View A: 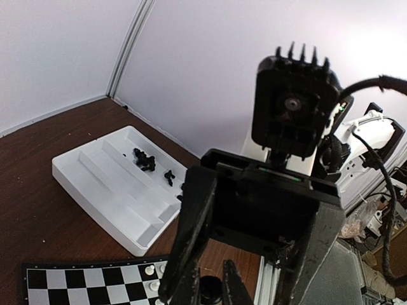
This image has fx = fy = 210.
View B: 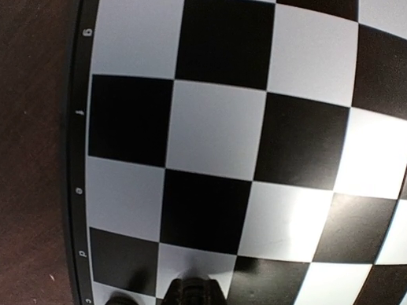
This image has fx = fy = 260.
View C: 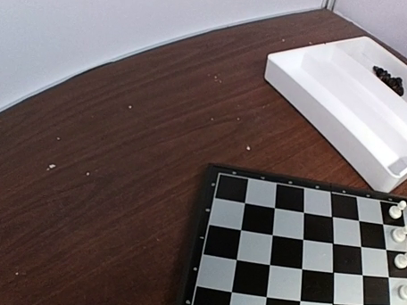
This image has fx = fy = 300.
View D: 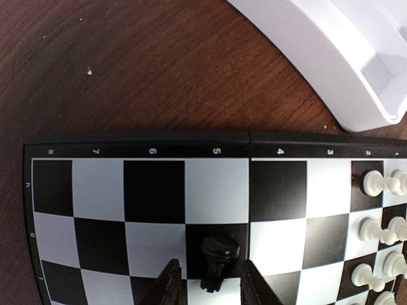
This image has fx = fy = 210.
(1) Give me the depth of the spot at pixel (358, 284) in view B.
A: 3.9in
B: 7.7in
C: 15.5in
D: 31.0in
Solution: A: 3.9in
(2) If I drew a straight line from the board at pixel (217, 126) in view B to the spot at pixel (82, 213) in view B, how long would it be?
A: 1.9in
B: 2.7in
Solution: B: 2.7in
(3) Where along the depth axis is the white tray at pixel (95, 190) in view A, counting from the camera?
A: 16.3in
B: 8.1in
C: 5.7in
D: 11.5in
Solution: A: 16.3in
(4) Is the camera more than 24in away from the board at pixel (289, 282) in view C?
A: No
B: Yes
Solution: A: No
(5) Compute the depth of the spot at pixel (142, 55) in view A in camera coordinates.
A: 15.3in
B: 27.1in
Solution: B: 27.1in
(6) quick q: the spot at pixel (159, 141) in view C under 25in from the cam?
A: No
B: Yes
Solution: B: Yes
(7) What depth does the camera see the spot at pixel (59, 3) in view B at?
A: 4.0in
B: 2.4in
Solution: A: 4.0in
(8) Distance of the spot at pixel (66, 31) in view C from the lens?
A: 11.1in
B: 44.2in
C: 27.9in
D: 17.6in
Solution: D: 17.6in
